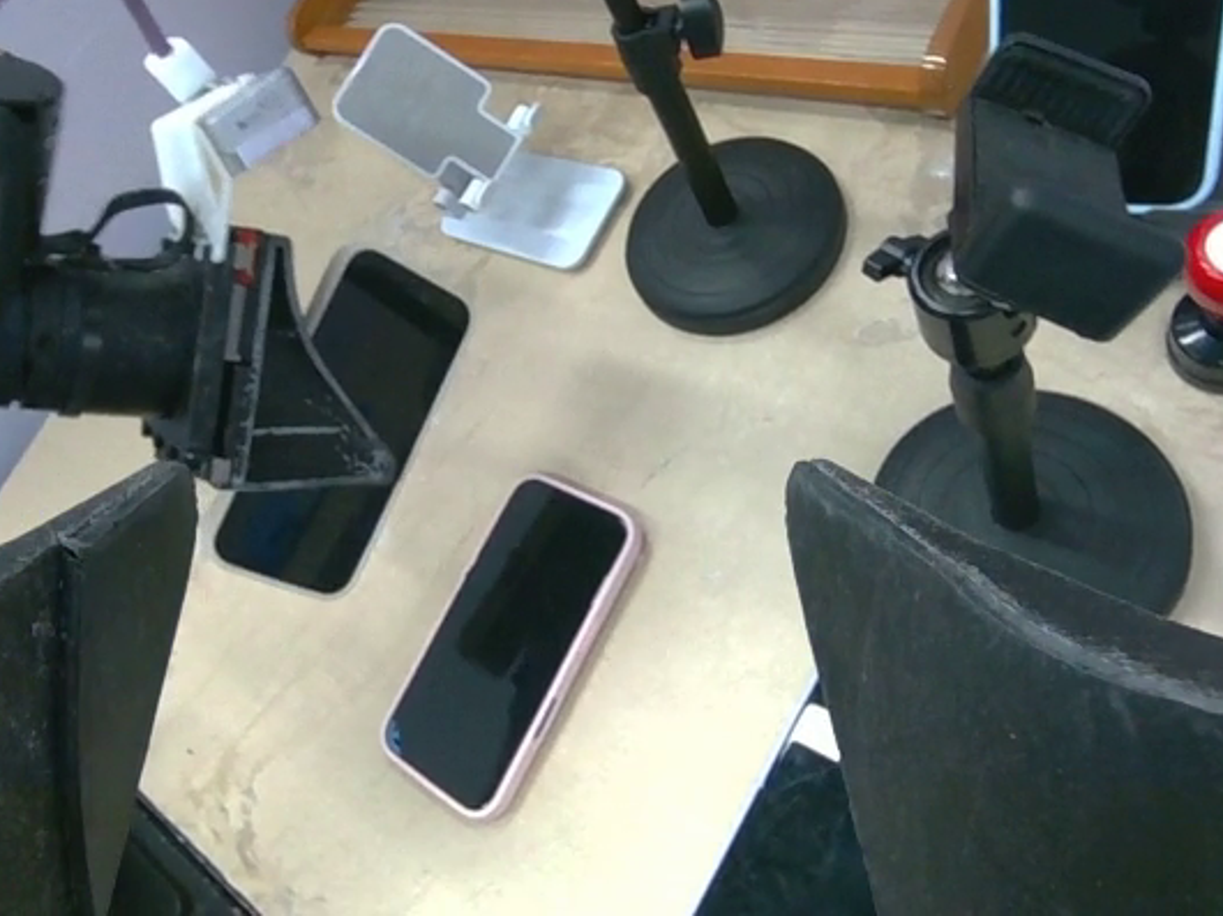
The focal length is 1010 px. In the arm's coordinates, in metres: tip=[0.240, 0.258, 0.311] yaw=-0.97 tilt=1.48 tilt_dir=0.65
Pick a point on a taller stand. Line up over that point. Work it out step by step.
Taller stand: pixel (737, 236)
Where the gripper would land: (886, 804)
Gap right in the image: about -0.014 m
Gap up in the image: about 0.258 m
Image right, in the arm's axes = (cos(yaw), sin(yaw)) = (cos(-0.97), sin(-0.97)) = (0.565, -0.825)
Image up, in the arm's axes = (-sin(yaw), cos(yaw)) = (0.825, 0.565)
Move = gap right * image right + gap up * image up = -0.014 * (0.565, -0.825) + 0.258 * (0.825, 0.565) = (0.205, 0.157) m
Goal = tip + move = (0.240, 0.258) + (0.205, 0.157) = (0.445, 0.415) m
Length of the move = sqrt(0.205^2 + 0.157^2) = 0.258 m
Lined up to begin with (within 0.02 m)? 0.258 >= 0.02, so no
